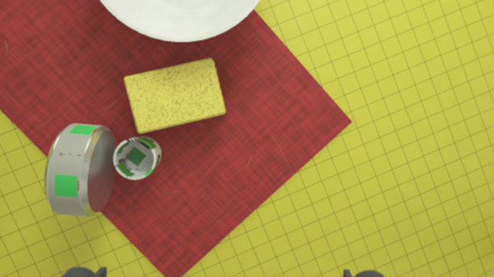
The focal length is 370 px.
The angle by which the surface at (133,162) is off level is 0°.
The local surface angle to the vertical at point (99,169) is 0°.
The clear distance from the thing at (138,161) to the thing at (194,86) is 5 mm.
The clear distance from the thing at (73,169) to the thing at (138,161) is 5 mm.
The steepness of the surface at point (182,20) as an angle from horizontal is 51°.
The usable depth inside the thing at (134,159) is 25 mm.
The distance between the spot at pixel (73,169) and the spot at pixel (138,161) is 83 mm.
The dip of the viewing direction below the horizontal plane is 84°.
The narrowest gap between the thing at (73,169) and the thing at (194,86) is 26 mm.
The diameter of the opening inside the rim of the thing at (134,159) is 36 mm.
